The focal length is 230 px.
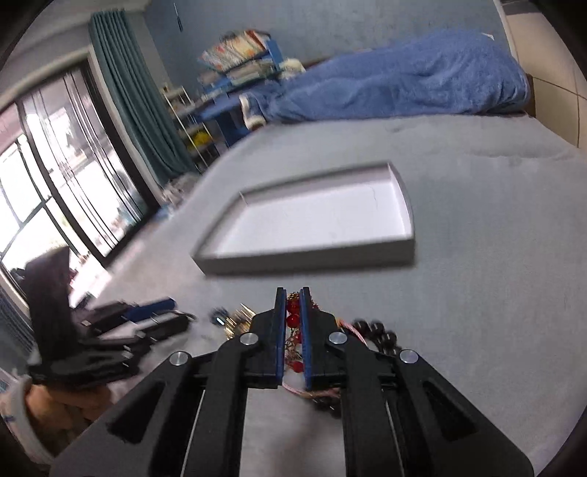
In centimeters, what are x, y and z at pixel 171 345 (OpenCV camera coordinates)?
(-15.3, 13.5, 23.7)

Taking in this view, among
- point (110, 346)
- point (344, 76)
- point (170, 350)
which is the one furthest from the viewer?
point (344, 76)

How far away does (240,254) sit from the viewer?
0.276 m

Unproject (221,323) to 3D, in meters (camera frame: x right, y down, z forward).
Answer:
(-0.082, 0.098, 0.243)

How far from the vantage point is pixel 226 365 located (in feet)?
0.208

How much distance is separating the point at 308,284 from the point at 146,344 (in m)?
0.178

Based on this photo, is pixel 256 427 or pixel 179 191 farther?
pixel 179 191

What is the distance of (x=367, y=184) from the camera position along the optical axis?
0.362m

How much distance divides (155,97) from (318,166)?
206.2 cm

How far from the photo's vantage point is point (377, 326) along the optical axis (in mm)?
171

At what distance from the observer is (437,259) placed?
8.20 inches

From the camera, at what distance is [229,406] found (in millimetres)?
48

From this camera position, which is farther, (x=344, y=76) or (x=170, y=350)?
(x=344, y=76)

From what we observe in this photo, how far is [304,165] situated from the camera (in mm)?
545

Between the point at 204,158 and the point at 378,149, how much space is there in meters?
2.101

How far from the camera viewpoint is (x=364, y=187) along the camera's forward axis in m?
0.359

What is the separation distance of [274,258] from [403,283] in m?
0.148

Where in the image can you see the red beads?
(292, 320)
